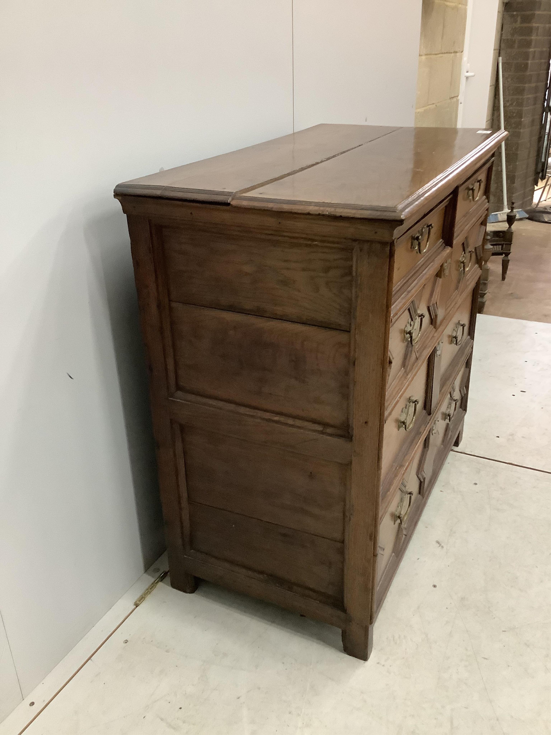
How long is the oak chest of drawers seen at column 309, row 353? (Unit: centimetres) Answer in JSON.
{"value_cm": 105}
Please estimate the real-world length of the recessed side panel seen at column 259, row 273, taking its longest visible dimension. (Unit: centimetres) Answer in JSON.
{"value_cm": 38}
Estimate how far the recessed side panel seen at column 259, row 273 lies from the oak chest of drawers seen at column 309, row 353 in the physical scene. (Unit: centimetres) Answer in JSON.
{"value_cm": 19}
